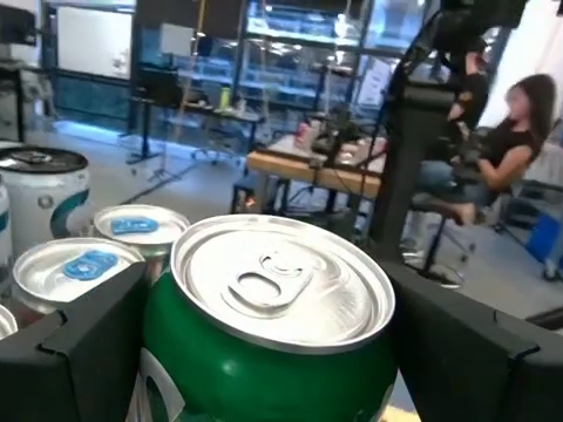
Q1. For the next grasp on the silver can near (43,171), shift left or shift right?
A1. The answer is left.

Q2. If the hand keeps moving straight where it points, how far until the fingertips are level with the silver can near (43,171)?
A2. 8.5 centimetres forward.

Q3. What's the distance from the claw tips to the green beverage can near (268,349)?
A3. approx 3.3 centimetres

